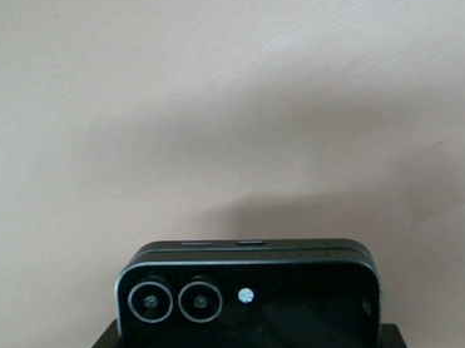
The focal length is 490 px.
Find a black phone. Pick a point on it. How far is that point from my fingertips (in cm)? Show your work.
Where the fingertips would meet: at (255, 340), depth ≈ 16.4 cm
Black phone: at (250, 338), depth ≈ 13.0 cm
Ahead = object depth - fingertip depth = 13.0 - 16.4 = -3.4 cm
Right of the fingertips ≈ 0.1 cm
Down from the fingertips ≈ -1.4 cm
Total distance = √(ahead² + right² + down²) = √((-3.4)² + 0.1² + (-1.4)²) = 3.7 cm
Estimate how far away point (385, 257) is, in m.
0.212
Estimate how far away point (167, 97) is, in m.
0.208
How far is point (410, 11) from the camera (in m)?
0.194
